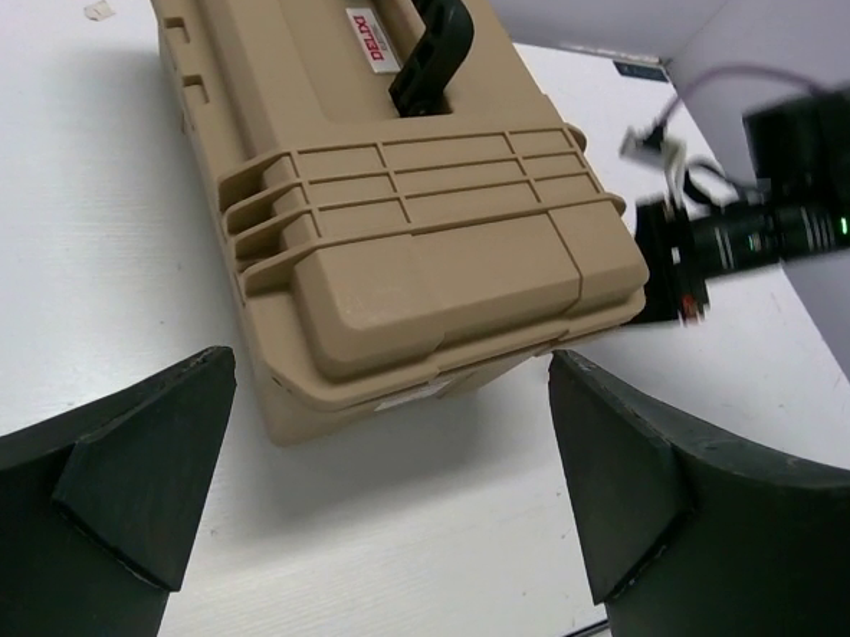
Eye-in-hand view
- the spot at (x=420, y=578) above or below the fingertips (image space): below
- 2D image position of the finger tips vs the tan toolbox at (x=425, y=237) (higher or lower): lower
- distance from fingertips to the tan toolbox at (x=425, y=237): 145 mm
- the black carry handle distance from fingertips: 220 mm
